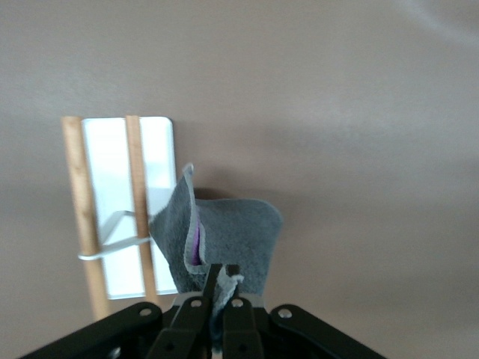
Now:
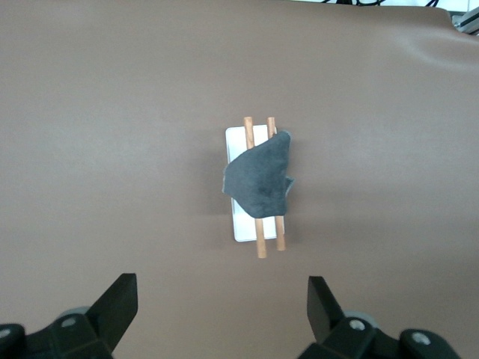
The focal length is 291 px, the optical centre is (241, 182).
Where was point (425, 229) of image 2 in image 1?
[388, 279]
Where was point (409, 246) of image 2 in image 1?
[363, 300]
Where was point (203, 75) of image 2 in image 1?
[34, 15]
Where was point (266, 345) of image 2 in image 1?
out of view
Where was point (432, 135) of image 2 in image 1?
[418, 147]
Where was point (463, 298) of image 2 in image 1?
out of view
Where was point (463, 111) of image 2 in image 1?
[467, 113]
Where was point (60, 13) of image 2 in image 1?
out of view
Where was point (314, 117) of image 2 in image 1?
[239, 108]
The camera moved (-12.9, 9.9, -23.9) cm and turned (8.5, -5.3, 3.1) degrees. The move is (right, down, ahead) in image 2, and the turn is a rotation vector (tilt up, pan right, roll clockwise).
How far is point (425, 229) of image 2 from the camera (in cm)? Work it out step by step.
In image 1: (388, 279)
Lens distortion: small
Corrected for the turn = (388, 279) rotated by (-8.5, 5.3, -3.1) degrees = (442, 327)
Parallax in y = 327 - 229 = 98 px
Pixels from centre = 327 - 182 = 145 px
Depth = (focal length * move down - pixels from centre * move ahead) / parallax = (291 * 9.9 - 145 * (-23.9)) / 98 = (2880.9 - (-3465.5)) / 98 = 6346.4 / 98 = 64.8 cm
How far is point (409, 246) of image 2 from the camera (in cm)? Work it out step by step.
In image 1: (363, 300)
Lens distortion: small
Corrected for the turn = (363, 300) rotated by (-8.5, 5.3, -3.1) degrees = (415, 353)
Parallax in y = 353 - 246 = 107 px
Pixels from centre = 353 - 182 = 171 px
Depth = (focal length * move down - pixels from centre * move ahead) / parallax = (291 * 9.9 - 171 * (-23.9)) / 107 = (2880.9 - (-4086.9)) / 107 = 6967.8 / 107 = 65.1 cm
